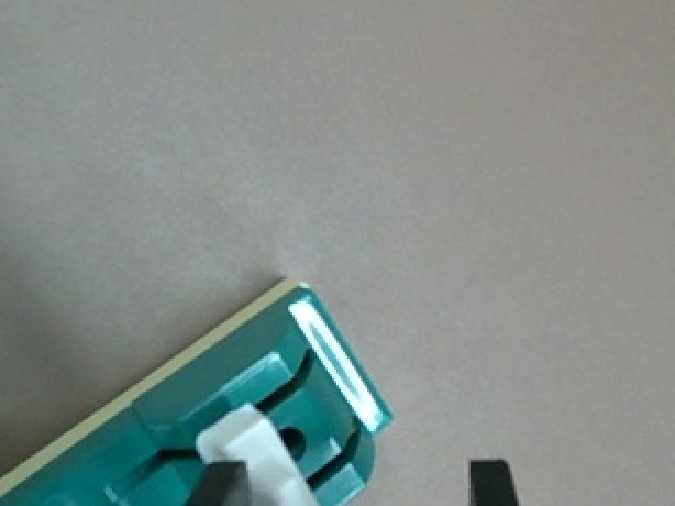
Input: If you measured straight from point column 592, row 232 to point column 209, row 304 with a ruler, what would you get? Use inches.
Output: ~4.9 in
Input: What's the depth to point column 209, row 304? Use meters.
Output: Roughly 0.236 m from the viewpoint.
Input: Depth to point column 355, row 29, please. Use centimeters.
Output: 24.9 cm, roughly.
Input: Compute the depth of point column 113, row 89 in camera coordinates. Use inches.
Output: Roughly 9.0 in from the viewpoint.
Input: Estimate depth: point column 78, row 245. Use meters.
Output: Around 0.226 m.
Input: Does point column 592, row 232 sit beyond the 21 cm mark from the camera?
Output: yep
